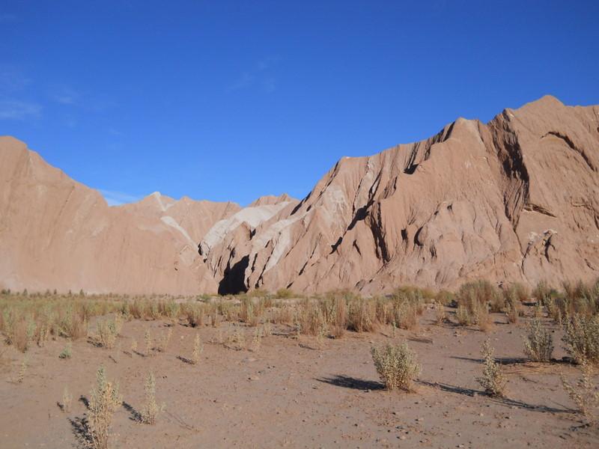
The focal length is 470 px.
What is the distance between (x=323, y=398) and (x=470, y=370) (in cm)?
304

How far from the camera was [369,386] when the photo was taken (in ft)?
24.3

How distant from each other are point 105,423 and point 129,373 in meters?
3.86

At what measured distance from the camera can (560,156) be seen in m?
37.0

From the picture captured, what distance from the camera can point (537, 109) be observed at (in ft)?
129

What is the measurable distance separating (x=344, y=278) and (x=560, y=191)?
691 inches

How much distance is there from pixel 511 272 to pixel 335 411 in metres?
28.8

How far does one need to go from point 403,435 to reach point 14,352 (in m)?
8.75

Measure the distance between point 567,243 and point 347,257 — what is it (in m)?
15.8

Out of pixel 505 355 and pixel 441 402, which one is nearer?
pixel 441 402

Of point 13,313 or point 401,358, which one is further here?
point 13,313

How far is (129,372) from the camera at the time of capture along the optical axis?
28.6ft

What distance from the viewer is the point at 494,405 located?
236 inches

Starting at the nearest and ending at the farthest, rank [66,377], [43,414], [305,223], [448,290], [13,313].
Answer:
[43,414] → [66,377] → [13,313] → [448,290] → [305,223]

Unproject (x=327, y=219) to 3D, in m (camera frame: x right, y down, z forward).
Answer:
(2.71, -0.47, 45.59)

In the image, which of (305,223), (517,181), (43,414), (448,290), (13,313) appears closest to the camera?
(43,414)

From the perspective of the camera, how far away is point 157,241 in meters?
46.4

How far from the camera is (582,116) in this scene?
3950cm

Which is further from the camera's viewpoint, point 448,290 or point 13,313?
point 448,290

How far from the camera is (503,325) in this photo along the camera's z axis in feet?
43.5

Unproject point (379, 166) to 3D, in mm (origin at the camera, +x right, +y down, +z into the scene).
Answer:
(8271, -6019, 49062)

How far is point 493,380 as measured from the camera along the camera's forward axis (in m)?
6.36

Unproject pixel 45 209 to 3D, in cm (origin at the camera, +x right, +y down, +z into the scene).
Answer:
(-2064, -125, 3841)
